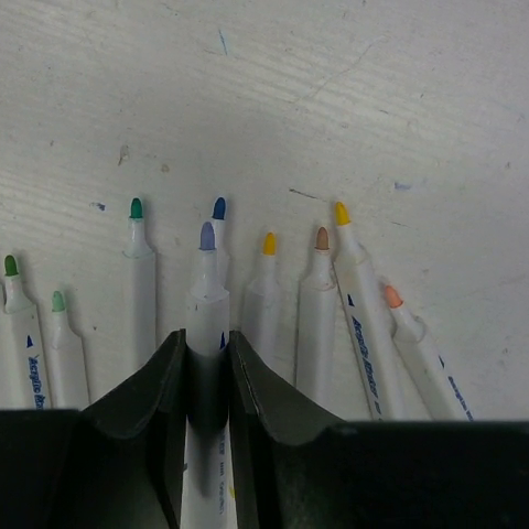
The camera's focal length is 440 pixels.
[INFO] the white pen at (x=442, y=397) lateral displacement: right: 90 mm
